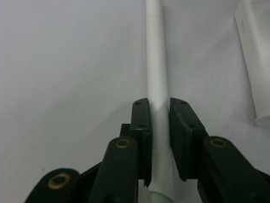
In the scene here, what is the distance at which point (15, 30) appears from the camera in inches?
5.98

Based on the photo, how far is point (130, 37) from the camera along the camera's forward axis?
0.468ft

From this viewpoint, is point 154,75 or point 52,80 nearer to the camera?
point 154,75

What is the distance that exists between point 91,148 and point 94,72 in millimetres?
53

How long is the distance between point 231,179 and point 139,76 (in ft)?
0.303

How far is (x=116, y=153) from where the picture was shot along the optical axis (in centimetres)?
6.2

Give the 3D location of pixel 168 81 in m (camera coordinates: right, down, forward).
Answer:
(0.022, -0.013, 0.123)

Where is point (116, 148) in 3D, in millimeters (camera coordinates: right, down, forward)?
(-6, 17, 65)

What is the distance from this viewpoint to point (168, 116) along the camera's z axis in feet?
0.319

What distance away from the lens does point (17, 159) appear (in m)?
0.113

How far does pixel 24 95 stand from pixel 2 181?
0.177ft

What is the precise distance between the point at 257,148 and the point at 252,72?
46mm

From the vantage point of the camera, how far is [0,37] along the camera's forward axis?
150 mm

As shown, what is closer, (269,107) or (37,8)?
(269,107)

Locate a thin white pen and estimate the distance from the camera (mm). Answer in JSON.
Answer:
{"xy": [157, 84], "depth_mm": 102}

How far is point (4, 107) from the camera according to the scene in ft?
0.414

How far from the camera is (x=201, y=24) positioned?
144 mm

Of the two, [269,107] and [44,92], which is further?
[44,92]
